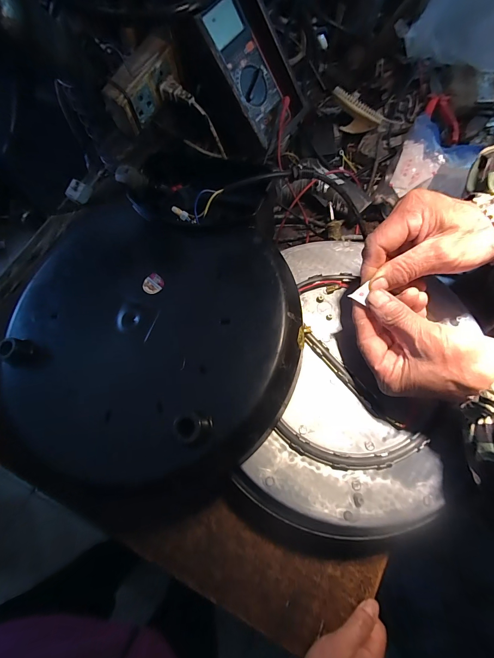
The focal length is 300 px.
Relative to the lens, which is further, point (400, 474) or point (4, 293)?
point (4, 293)

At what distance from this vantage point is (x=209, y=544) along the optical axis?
34.1cm

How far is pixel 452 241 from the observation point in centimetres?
24.5

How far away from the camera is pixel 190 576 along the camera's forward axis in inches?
12.99

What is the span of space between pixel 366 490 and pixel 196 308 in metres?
0.24

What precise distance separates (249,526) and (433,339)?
0.948ft

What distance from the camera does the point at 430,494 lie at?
0.28 metres

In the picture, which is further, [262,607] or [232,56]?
[232,56]

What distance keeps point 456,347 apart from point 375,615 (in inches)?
12.20

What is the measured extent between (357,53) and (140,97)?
0.41m

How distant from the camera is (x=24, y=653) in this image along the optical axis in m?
0.31

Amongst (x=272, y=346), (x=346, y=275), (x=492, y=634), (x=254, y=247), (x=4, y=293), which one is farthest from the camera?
(x=492, y=634)

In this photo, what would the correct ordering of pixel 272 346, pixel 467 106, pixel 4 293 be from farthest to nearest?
pixel 467 106
pixel 4 293
pixel 272 346

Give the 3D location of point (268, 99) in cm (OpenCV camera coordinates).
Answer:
(2.8, -30.5, 41.2)

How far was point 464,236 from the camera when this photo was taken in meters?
0.24

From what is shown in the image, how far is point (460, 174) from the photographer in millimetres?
445

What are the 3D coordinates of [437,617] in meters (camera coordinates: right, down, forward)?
(0.509, 0.776, 0.810)

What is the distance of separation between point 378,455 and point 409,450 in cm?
2.9

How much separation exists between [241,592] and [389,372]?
291 mm

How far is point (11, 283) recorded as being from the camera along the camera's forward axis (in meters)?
0.43

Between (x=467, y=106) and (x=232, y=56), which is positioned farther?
(x=467, y=106)

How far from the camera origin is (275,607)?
1.078ft

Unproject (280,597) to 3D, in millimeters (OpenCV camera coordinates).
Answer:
(37, 298, 333)
